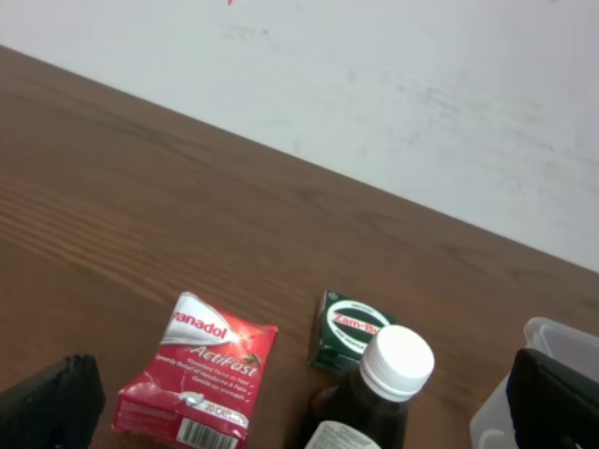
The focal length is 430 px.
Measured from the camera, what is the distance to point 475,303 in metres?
0.462

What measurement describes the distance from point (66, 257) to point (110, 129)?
24.5cm

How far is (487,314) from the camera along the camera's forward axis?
1.486 feet

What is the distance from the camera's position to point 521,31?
513 mm

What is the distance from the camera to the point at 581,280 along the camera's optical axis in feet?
1.978

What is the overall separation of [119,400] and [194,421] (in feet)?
0.132

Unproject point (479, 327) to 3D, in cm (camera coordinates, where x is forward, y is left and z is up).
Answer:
(42.8, -17.8, -10.3)

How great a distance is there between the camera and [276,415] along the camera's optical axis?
0.905ft

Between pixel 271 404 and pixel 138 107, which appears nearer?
pixel 271 404

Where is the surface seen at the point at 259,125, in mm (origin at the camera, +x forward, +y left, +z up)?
(619, 58, 143)

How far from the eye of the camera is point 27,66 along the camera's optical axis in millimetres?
599

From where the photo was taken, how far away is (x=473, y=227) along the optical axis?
0.631 meters

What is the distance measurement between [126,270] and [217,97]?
0.350 m

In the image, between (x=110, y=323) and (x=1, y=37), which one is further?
(x=1, y=37)

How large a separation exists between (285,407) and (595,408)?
0.790 ft

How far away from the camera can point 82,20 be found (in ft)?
1.939

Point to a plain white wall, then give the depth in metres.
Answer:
(465, 102), 0.560 metres

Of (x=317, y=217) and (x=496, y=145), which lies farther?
(x=496, y=145)
